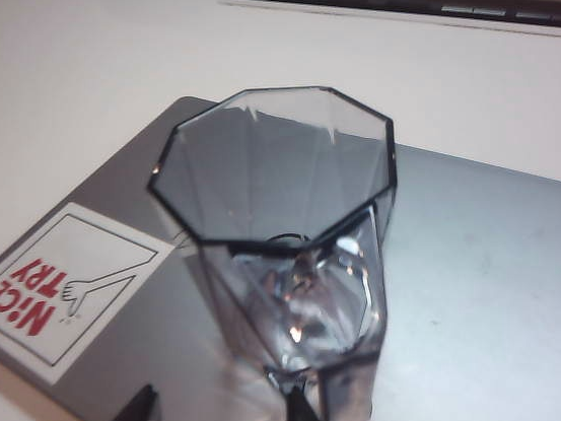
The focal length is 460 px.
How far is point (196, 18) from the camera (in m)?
0.526
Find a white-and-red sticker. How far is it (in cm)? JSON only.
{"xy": [52, 296], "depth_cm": 25.3}
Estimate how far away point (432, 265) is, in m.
0.234
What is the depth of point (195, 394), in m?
0.205
